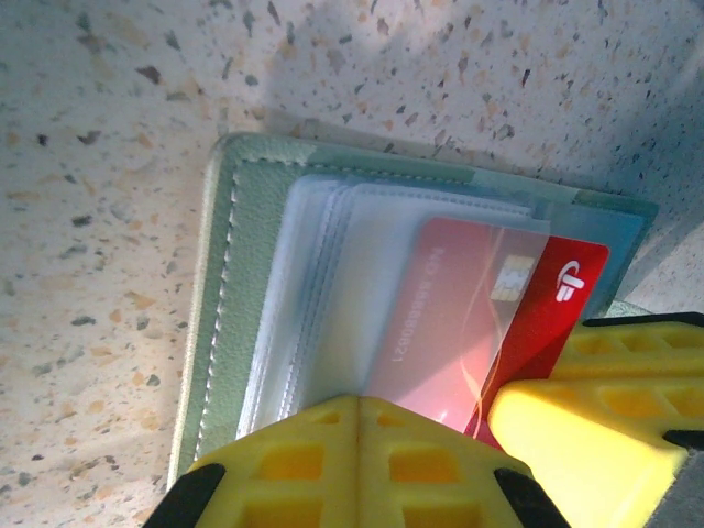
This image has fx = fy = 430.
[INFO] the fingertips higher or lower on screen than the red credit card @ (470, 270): lower
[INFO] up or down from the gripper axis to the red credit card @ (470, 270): up
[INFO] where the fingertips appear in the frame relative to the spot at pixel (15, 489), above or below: above
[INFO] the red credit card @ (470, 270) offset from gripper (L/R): right 24 millimetres
